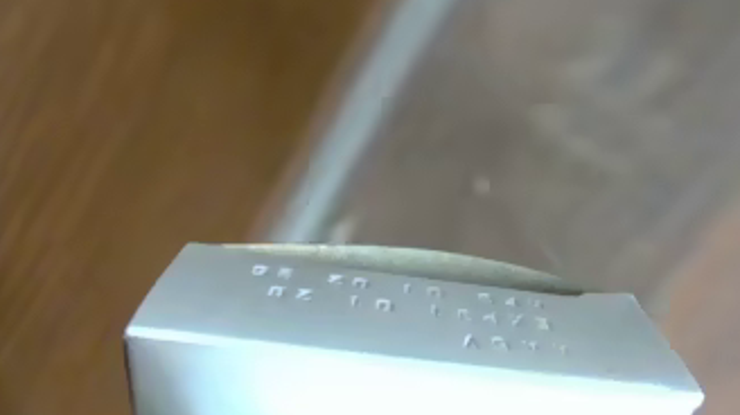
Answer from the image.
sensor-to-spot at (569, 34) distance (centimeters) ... 22.7
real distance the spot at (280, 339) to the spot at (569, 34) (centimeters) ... 19.2
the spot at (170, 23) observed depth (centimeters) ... 23.6
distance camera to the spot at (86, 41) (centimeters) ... 24.0
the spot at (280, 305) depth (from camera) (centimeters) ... 6.6
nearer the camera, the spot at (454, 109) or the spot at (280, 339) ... spot at (280, 339)
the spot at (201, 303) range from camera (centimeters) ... 6.5
